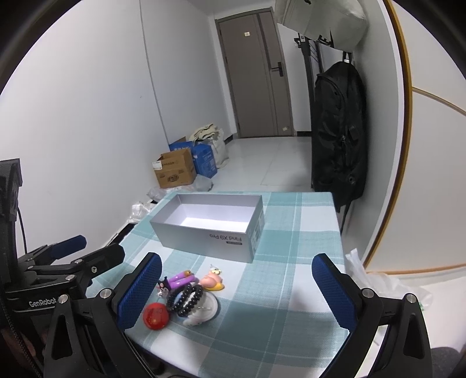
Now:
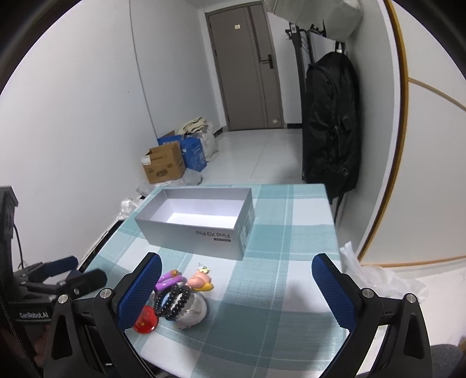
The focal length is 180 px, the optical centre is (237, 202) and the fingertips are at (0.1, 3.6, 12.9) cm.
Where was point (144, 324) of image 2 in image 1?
[156, 321]
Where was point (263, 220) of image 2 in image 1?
[272, 226]
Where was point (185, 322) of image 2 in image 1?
[196, 319]
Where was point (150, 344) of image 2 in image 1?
[160, 339]
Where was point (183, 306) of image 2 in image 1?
[196, 303]
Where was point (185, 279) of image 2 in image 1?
[197, 279]
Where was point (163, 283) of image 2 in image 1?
[176, 282]
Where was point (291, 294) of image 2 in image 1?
[297, 295]
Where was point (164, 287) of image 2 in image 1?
[178, 285]
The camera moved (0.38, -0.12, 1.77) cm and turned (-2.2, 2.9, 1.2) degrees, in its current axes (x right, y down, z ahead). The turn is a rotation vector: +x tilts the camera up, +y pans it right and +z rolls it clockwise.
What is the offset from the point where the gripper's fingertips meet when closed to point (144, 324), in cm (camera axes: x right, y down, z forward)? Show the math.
Match in image 1: (156, 321)
Lens distortion: too large to triangulate
Estimated depth: about 16.3 cm
Right of the camera: about -11.6 cm
Down from the camera: about 15.4 cm
Offset = (right, down, depth) - fingertips = (-11.6, 15.4, 16.3) - (0.1, 3.6, 12.9) = (-11.7, 11.8, 3.4) cm
Would the fingertips close on that exact spot? no
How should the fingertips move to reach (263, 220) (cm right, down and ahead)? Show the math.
Match in image 1: (272, 226)
Lens distortion: small
Corrected for the turn = (272, 226) rotated by (2.2, -2.9, -1.2) degrees = (263, 218)
Parallax in y = 218 - 220 = -2 px, too small to triangulate
Estimated depth: about 31.0 cm
Right of the camera: about 4.5 cm
Down from the camera: about 3.3 cm
Offset = (right, down, depth) - fingertips = (4.5, 3.3, 31.0) - (0.1, 3.6, 12.9) = (4.4, -0.3, 18.1) cm
Would the fingertips close on that exact spot? no
